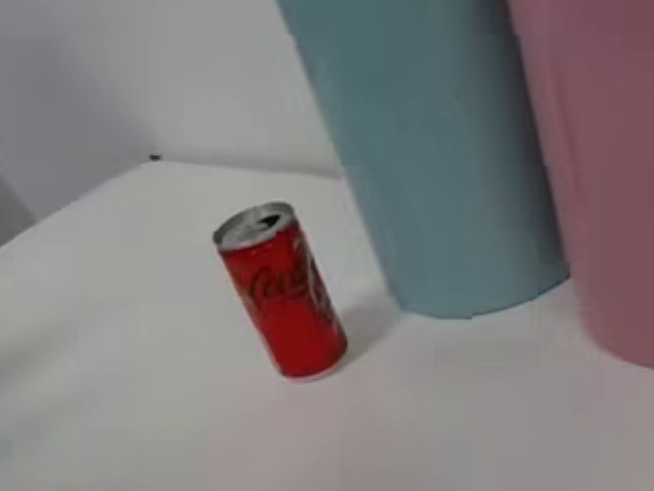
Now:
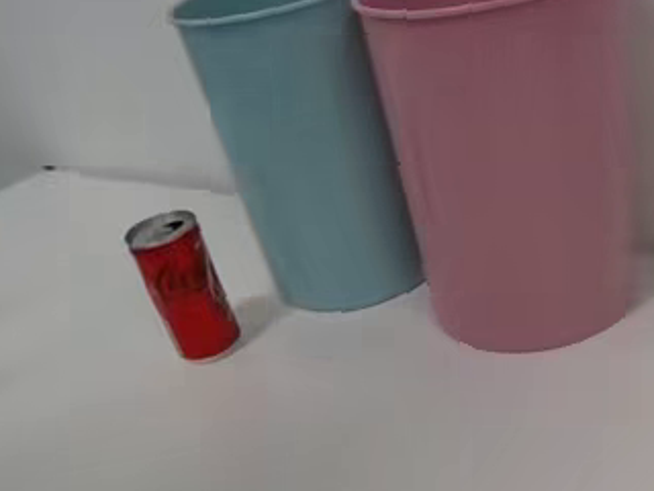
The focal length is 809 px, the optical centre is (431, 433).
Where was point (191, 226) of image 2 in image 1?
[288, 220]
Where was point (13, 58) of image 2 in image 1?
[113, 40]
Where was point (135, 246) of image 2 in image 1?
[225, 247]
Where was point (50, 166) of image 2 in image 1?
[155, 156]
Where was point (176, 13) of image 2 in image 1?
out of view
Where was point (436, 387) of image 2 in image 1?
[590, 418]
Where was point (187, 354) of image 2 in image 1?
[284, 372]
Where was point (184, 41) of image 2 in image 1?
out of view
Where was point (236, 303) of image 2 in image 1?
[342, 311]
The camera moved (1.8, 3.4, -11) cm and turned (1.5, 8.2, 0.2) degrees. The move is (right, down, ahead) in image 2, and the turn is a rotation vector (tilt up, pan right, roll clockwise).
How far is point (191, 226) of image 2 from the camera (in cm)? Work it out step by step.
Match in image 1: (288, 220)
Lens distortion: small
Corrected for the turn = (288, 220) rotated by (-1.5, -8.2, -0.2) degrees = (165, 236)
Disparity in x = 165 - 191 = -26 px
Pixels from centre = 165 - 431 = -266 px
Depth = (focal length * move right - pixels from centre * move ahead) / disparity = (809 * 1.8 - (-266) * (-11)) / (-26) = (1456.2 - 2926) / (-26) = -1469.8 / (-26) = 56.5 cm
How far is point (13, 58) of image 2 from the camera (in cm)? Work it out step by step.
Match in image 1: (113, 40)
Lens distortion: too large to triangulate
Depth by eye ≈ 95.5 cm
